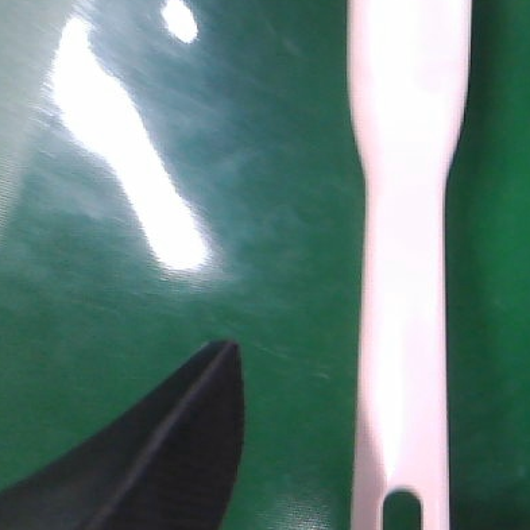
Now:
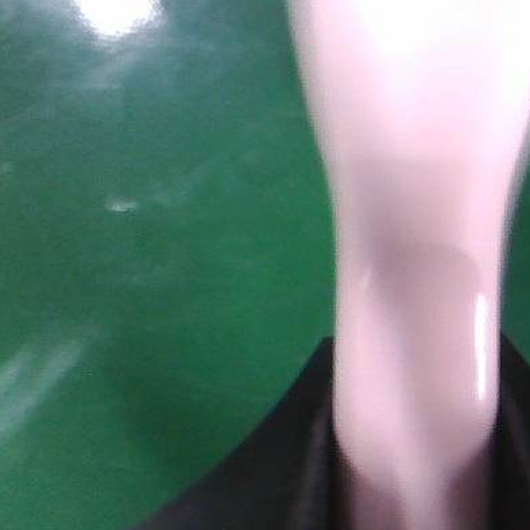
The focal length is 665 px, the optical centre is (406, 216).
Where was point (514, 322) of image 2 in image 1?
[458, 321]
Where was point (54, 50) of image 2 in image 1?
[194, 150]
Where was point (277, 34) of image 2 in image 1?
[314, 142]
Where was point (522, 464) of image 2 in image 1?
on the gripper
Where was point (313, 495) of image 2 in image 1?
on the gripper
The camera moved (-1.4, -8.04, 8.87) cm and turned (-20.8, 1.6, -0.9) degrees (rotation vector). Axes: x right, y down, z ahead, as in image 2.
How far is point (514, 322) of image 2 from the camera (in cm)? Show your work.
Match in image 1: (458, 321)
Lens distortion: small
With the camera's turn undone = (458, 321) rotated by (20.8, -1.6, 0.9) degrees = (440, 77)
Parallax in y = 77 − 322 = -245 px
Pixels from centre = 77 − 216 = -139 px
Depth = (focal length × move down − pixels from centre × move ahead) / parallax = (665 × (-8.04) − (-139) × 8.87) / (-245) = (-5346.6 − (-1232.93)) / (-245) = -4113.67 / (-245) = 16.8 cm
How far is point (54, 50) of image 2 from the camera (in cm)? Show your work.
Match in image 1: (194, 150)
Lens distortion: small
With the camera's turn undone = (194, 150) rotated by (20.8, -1.6, 0.9) degrees = (151, -121)
Parallax in y = -121 − 50 = -171 px
Pixels from centre = -121 − 216 = -337 px
Depth = (focal length × move down − pixels from centre × move ahead) / parallax = (665 × (-8.04) − (-337) × 8.87) / (-171) = (-5346.6 − (-2989.19)) / (-171) = -2357.41 / (-171) = 13.8 cm
